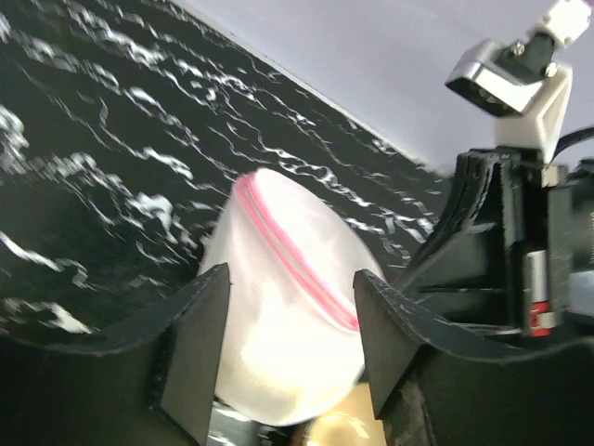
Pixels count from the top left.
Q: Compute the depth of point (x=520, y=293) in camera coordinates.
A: Roughly 19.4 centimeters
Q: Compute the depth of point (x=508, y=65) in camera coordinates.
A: Roughly 18.2 centimeters
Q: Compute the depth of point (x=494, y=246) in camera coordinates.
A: Roughly 20.3 centimeters
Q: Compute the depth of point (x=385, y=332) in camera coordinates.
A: Roughly 9.7 centimeters
